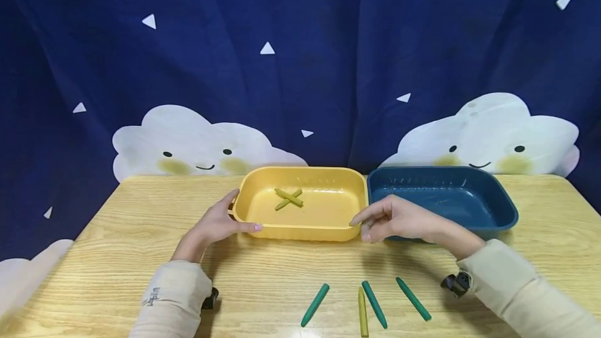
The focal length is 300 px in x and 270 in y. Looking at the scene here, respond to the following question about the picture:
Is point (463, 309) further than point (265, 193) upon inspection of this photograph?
No

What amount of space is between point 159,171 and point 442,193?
63.0 cm

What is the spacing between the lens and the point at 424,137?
0.601 m

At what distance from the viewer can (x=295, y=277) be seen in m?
0.512

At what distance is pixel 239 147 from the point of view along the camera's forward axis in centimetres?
64.7

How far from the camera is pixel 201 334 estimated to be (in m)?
0.457

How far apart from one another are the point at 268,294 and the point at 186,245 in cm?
15.7

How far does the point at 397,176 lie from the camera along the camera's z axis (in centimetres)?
62.1

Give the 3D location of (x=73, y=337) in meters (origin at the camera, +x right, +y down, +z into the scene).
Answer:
(-0.327, 0.270, 0.463)

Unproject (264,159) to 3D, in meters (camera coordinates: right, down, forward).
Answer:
(-0.079, -0.024, 0.673)

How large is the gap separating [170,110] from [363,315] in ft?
1.668

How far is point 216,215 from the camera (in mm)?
490

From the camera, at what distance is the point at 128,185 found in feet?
2.370

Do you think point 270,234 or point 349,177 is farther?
point 349,177

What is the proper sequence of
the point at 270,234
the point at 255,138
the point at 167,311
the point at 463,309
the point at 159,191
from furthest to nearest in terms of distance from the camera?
the point at 159,191, the point at 255,138, the point at 270,234, the point at 463,309, the point at 167,311

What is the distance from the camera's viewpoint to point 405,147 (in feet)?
2.018

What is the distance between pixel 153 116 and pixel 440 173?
1.916ft

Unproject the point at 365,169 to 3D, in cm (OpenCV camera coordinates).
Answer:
(14.2, 0.0, 66.0)

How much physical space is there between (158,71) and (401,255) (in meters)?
0.541

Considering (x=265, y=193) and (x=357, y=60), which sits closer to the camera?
(x=357, y=60)

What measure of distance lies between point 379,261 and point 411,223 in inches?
6.47

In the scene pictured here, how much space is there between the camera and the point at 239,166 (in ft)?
2.274

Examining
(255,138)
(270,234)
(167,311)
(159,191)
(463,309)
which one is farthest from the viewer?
(159,191)
